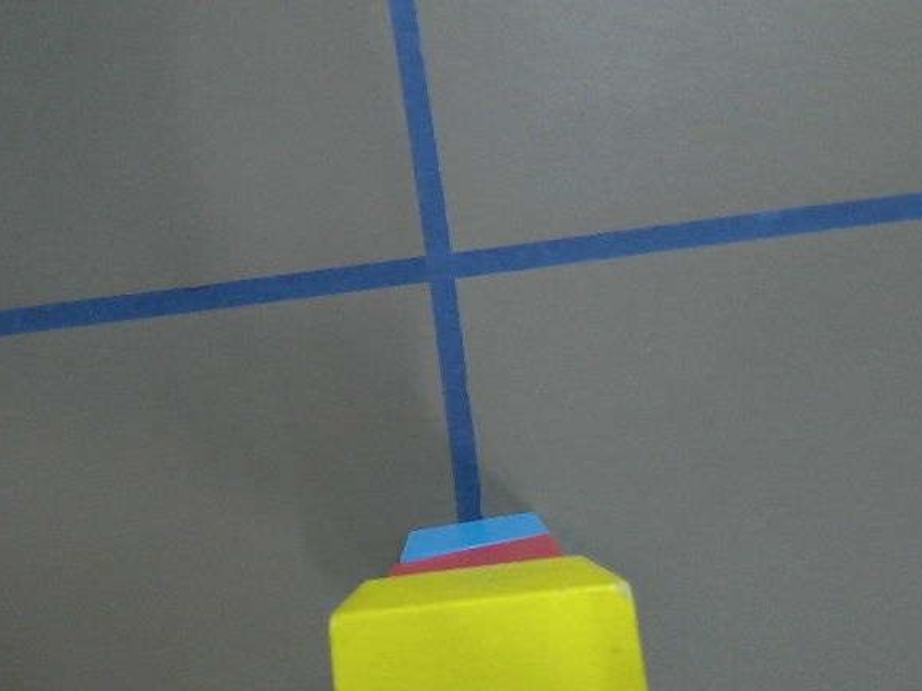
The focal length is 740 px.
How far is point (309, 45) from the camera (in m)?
0.29
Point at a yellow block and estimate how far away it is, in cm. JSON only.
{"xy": [490, 664], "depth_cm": 13.3}
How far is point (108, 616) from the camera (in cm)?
28.5
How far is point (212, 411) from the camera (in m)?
0.29
